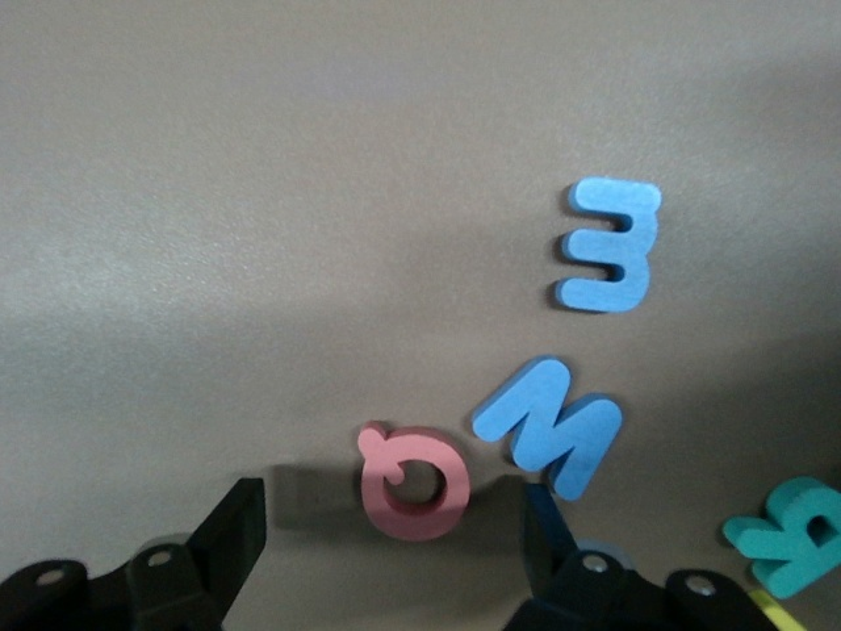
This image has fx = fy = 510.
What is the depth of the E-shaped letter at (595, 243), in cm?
13.8
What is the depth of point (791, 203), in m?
0.145
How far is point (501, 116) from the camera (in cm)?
14.3
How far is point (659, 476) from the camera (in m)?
0.155
